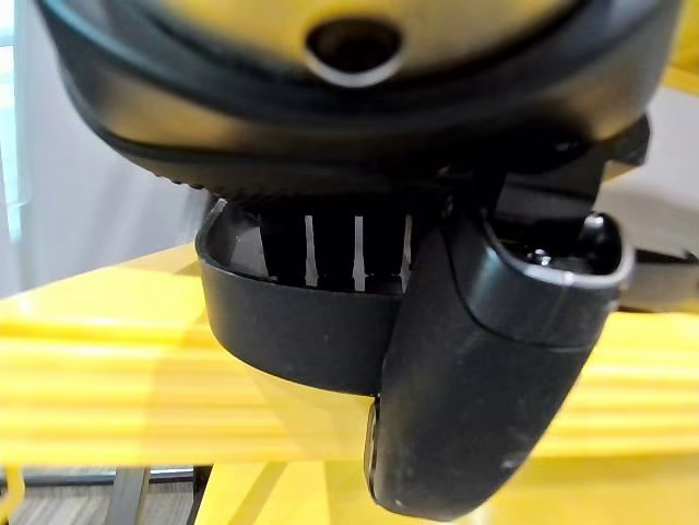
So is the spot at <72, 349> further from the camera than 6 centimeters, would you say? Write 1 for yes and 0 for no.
1

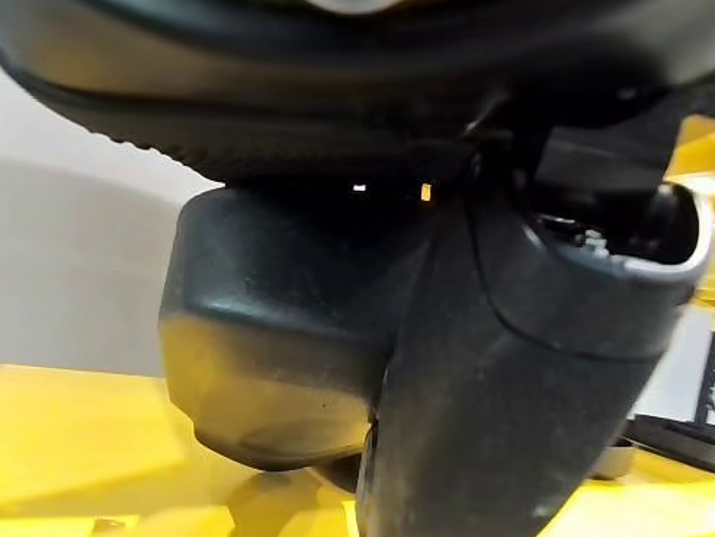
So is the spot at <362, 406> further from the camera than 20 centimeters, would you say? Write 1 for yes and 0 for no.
0

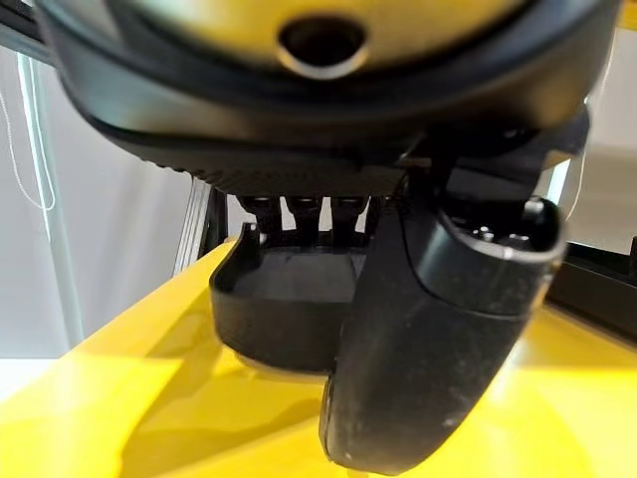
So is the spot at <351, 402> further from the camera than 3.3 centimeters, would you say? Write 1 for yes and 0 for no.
1

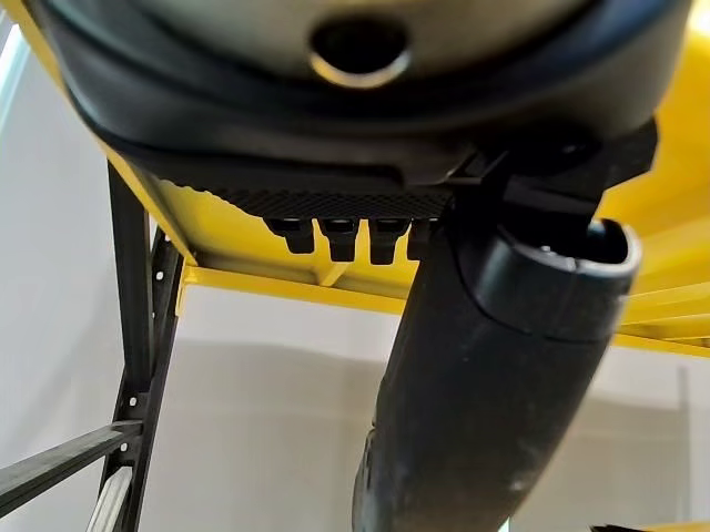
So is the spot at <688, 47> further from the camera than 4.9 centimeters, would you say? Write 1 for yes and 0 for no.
1

